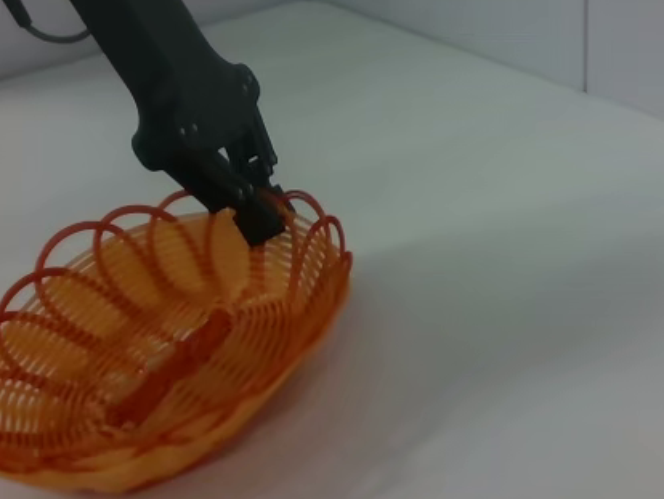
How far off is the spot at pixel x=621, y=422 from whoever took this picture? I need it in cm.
It's roughly 37.4 cm from the lens.

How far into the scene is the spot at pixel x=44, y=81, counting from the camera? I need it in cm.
83.4 cm.

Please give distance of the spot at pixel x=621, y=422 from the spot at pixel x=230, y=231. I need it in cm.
Roughly 18.7 cm in a straight line.

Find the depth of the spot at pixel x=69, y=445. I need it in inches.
About 15.1 in from the camera.

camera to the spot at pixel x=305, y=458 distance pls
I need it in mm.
Approximately 379 mm.

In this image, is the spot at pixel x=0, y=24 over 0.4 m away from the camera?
Yep.

